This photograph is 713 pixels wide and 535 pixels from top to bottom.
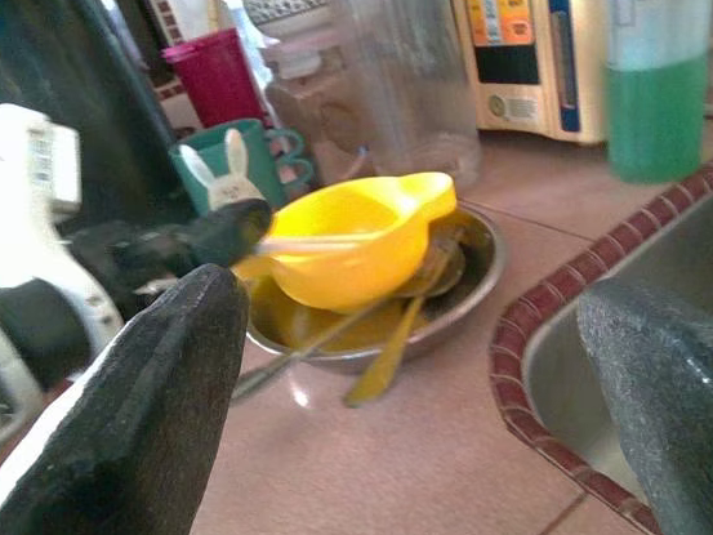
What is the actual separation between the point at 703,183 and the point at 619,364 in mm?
337

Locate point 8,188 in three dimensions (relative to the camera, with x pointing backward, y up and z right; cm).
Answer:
(-20.9, 3.1, -13.9)

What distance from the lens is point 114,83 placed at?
17.13 inches

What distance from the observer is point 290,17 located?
0.418m

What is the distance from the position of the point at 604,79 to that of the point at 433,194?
0.156 m

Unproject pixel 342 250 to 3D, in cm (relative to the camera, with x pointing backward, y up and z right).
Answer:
(-28.2, 0.9, -0.7)

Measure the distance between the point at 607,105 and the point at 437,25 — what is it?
0.439 feet

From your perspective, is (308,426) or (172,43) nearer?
(308,426)

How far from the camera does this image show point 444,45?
14.86 inches

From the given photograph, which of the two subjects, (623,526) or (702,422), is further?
(623,526)

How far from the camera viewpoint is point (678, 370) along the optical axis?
0.069m

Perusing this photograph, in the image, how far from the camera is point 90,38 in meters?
0.420

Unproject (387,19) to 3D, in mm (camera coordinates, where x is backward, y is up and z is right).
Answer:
(-367, 178, 22)

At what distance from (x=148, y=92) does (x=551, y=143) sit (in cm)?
36.2

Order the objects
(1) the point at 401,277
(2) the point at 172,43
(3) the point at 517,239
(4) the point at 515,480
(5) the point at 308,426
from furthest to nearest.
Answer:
(2) the point at 172,43 → (3) the point at 517,239 → (1) the point at 401,277 → (5) the point at 308,426 → (4) the point at 515,480

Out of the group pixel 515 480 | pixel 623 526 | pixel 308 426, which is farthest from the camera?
pixel 308 426

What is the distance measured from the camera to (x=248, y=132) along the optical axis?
418 mm

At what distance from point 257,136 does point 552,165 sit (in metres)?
0.245

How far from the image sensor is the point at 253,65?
1.840 feet

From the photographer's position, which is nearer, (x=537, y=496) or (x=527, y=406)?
(x=537, y=496)

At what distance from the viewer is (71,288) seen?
0.669 ft

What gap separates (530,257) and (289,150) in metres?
0.233

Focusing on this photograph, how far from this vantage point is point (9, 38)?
390 mm
